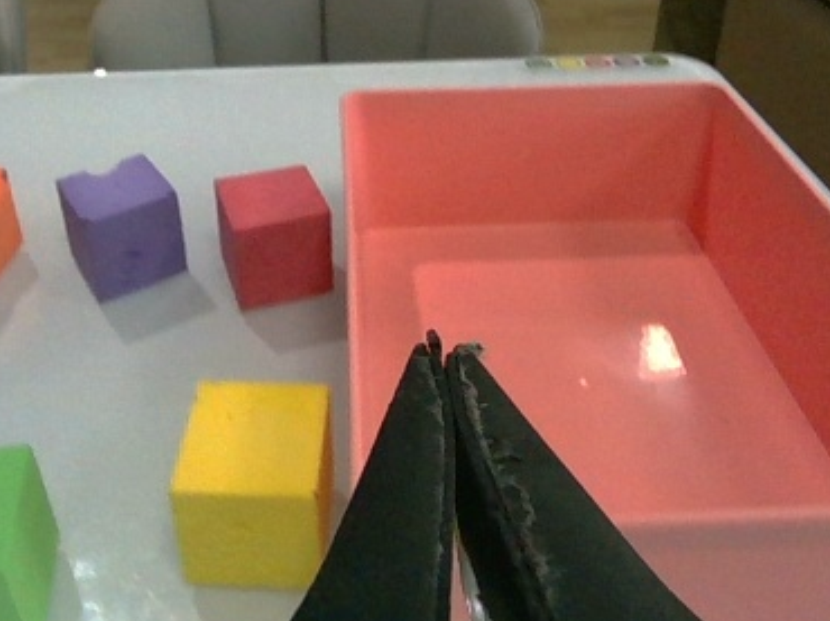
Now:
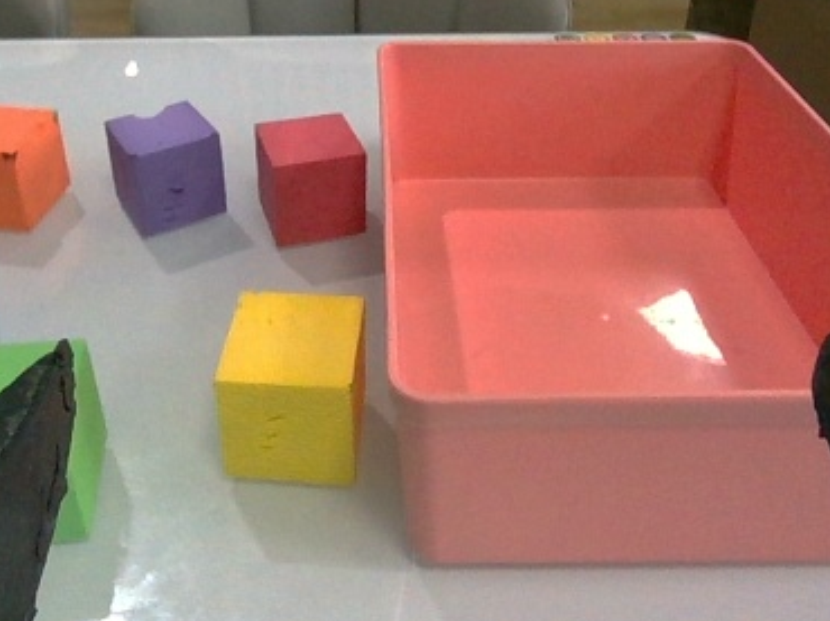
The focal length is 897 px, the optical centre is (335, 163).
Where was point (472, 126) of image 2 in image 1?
[441, 174]
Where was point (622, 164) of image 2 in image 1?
[597, 208]
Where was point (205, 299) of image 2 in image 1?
[164, 372]
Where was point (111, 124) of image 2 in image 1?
[62, 183]
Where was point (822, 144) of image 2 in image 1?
[803, 200]
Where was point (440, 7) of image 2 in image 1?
[408, 28]
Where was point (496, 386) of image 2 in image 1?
hidden
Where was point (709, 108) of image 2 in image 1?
[685, 151]
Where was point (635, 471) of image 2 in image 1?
hidden
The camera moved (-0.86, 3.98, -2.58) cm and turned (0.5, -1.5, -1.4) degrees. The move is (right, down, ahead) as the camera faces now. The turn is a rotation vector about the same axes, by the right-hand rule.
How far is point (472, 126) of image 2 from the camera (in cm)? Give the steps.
Same point in image 1: (441, 174)
Lens distortion: small
With the camera's turn undone = (441, 174) rotated by (-0.5, 1.5, 1.4) degrees = (465, 185)
Shift in y = 185 - 126 = 59 px
Pixels from centre = 185 - 163 = 22 px
Depth = (focal length · move down - pixels from centre · move ahead) / shift = (897 · 3.98 - 22 · (-2.58)) / 59 = (3570.06 - (-56.76)) / 59 = 3626.82 / 59 = 61.5 cm
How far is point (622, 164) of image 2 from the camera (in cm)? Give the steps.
Same point in image 1: (597, 208)
Lens distortion: small
With the camera's turn undone = (597, 208) rotated by (-0.5, 1.5, 1.4) degrees = (622, 223)
Shift in y = 223 - 164 = 59 px
Pixels from centre = 223 - 163 = 60 px
Depth = (focal length · move down - pixels from centre · move ahead) / shift = (897 · 3.98 - 60 · (-2.58)) / 59 = (3570.06 - (-154.8)) / 59 = 3724.86 / 59 = 63.1 cm
